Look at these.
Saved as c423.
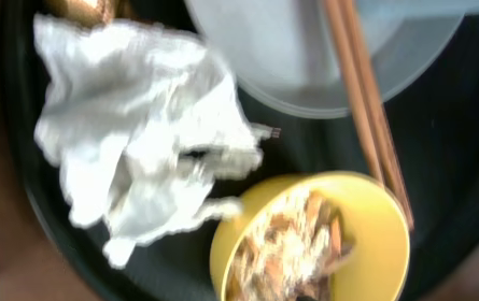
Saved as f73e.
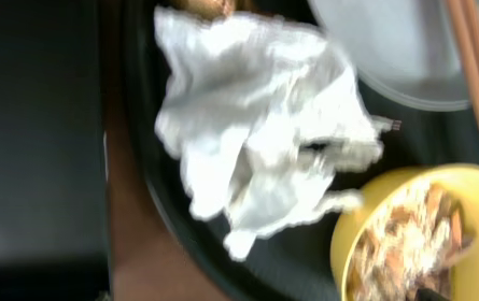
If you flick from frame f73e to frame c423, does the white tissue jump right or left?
left
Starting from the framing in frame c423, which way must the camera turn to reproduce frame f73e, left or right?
left
